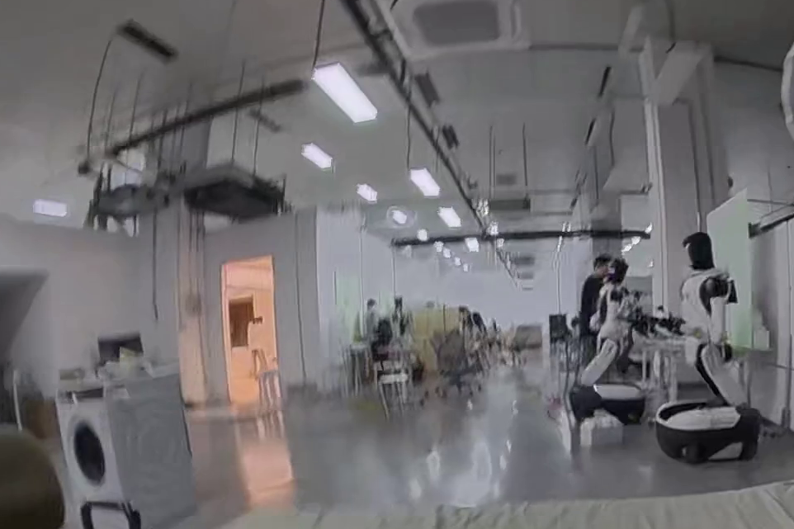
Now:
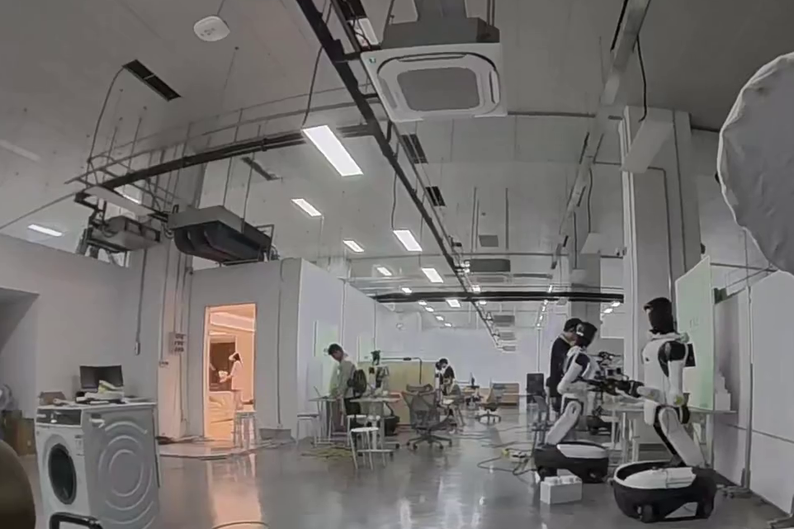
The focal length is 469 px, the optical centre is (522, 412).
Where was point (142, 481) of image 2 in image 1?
[173, 454]
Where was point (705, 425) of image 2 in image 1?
[743, 363]
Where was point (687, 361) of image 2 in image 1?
[729, 298]
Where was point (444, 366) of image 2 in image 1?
[468, 311]
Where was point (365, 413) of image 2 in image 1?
[392, 362]
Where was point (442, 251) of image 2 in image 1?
[460, 192]
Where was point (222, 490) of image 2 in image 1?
[251, 452]
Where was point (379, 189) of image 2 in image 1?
[393, 131]
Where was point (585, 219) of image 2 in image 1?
[606, 154]
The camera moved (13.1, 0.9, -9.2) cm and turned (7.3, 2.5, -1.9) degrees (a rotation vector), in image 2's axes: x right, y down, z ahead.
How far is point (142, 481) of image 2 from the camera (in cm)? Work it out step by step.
In image 1: (173, 454)
Lens distortion: too large to triangulate
Estimated depth ≈ 212.5 cm
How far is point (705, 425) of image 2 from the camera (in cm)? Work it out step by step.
In image 1: (743, 363)
Lens distortion: too large to triangulate
Estimated depth ≈ 448.5 cm
